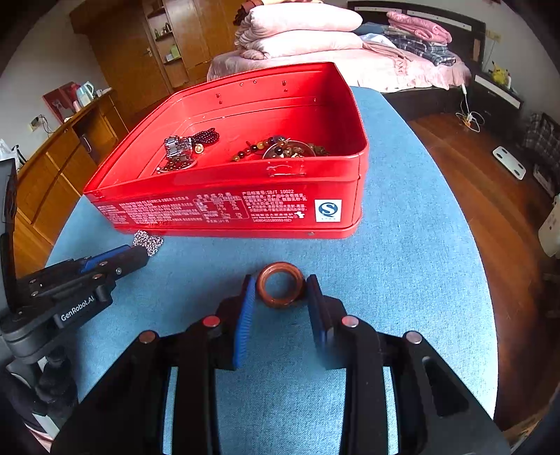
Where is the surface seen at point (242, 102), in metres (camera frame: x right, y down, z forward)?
(-0.058, -0.190, 0.279)

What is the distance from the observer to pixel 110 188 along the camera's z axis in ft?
0.41

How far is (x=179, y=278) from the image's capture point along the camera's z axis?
147 millimetres

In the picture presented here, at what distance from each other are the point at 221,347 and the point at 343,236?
4.14 inches

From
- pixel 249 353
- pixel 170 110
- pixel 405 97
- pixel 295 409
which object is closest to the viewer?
pixel 295 409

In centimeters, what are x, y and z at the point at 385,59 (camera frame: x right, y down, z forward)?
(55.2, -89.3, 76.1)

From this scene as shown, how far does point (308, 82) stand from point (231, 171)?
22.7cm

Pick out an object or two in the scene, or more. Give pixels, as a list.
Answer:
- brown ring (280, 284)

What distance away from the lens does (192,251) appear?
0.524 ft

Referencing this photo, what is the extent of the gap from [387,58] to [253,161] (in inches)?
48.99

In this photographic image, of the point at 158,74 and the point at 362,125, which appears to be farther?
the point at 158,74

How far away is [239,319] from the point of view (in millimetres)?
78

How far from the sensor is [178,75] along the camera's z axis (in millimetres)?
2383

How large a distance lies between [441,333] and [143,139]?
35.1cm

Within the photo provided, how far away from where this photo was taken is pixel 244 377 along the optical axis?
0.10 meters

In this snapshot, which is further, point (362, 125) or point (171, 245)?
point (171, 245)

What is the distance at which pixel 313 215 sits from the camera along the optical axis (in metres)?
0.13

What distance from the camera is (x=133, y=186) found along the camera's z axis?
0.12m
